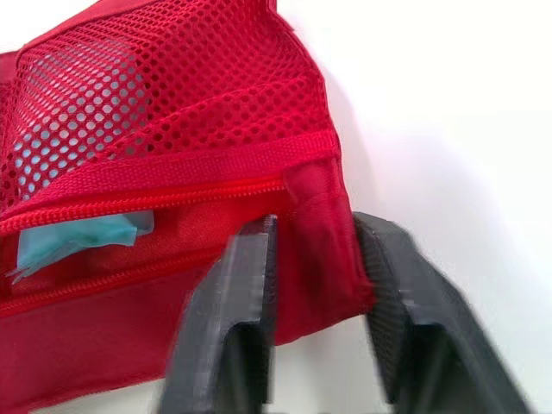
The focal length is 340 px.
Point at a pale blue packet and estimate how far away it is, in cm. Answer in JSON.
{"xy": [78, 242], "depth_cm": 10.8}
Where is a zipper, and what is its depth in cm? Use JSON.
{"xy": [147, 203], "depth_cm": 9.5}
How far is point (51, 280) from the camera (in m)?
0.110
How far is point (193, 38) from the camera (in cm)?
12.2
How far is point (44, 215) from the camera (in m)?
0.093
